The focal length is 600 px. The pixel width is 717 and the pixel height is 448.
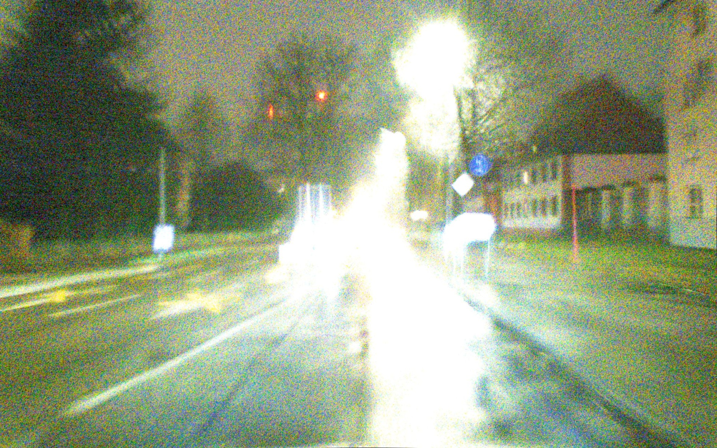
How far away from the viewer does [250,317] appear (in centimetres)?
1008

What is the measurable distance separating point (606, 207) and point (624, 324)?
33162 millimetres

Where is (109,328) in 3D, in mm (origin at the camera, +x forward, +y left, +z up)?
(8704, 3682, -1489)

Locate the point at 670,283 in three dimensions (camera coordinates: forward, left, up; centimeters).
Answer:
(1358, -689, -135)

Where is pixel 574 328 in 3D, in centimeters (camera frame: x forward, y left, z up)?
(892, -311, -153)

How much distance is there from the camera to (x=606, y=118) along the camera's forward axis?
164 feet

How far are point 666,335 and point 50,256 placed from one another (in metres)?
19.8

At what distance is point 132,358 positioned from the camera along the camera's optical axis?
22.9ft

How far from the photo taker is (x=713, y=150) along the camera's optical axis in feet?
90.3

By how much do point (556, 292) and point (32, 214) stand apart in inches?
1005

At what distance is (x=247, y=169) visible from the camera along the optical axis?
60359mm

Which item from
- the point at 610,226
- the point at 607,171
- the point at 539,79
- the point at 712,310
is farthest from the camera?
the point at 607,171

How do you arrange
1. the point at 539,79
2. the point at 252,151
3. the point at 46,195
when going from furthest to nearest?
the point at 252,151
the point at 46,195
the point at 539,79

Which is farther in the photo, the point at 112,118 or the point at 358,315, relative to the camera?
the point at 112,118

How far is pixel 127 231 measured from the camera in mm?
29078

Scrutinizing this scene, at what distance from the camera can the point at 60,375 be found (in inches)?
239

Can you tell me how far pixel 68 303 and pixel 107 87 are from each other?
68.6 ft

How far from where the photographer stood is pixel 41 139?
2597 cm

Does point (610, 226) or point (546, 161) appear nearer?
point (610, 226)

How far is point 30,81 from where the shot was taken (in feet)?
91.6

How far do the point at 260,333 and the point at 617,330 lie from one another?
5.19 metres

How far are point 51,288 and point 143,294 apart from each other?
322 centimetres
